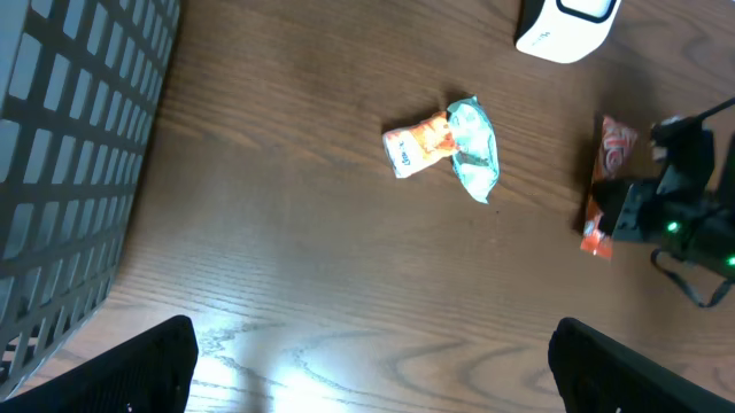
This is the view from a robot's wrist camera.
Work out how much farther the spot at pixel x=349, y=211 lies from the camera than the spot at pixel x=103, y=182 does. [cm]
That's about 16.5 centimeters.

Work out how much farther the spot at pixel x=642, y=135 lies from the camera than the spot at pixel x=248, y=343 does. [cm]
That's about 10.4 centimeters.

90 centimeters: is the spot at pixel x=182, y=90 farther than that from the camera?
nope

